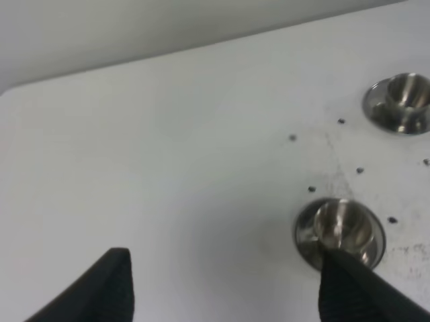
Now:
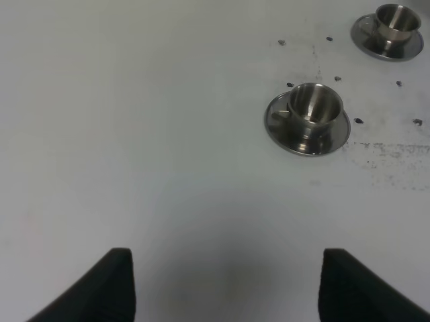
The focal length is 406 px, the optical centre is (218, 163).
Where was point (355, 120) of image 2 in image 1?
[389, 220]
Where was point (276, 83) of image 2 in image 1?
[296, 190]
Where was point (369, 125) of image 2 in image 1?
[404, 223]
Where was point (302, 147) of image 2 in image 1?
hidden
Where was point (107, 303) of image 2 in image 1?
on the gripper
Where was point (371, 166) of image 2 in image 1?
[416, 276]
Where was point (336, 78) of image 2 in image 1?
[358, 170]
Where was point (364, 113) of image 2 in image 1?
[396, 209]
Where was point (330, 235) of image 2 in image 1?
out of view
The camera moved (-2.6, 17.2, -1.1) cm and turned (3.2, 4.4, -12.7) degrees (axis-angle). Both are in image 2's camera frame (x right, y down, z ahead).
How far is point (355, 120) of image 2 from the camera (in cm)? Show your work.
Same point in image 1: (389, 220)
Lens distortion: small
With the camera's turn undone = (389, 220) rotated by (-3.2, -4.4, 12.7) degrees = (337, 274)
Shift in y = 274 - 120 = 154 px
Pixels from centre = 274 - 163 = 111 px
Depth = (focal length · move down - pixels from centre · move ahead) / shift = (406 · 17.2 - 111 · (-1.1)) / 154 = (6983.2 - (-122.1)) / 154 = 7105.3 / 154 = 46.1 cm
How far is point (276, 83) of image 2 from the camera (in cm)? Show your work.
Same point in image 1: (296, 190)
Lens distortion: small
With the camera's turn undone = (296, 190) rotated by (-3.2, -4.4, 12.7) degrees = (254, 225)
Shift in y = 225 - 83 = 142 px
Pixels from centre = 225 - 163 = 62 px
Depth = (focal length · move down - pixels from centre · move ahead) / shift = (406 · 17.2 - 62 · (-1.1)) / 142 = (6983.2 - (-68.2)) / 142 = 7051.4 / 142 = 49.7 cm
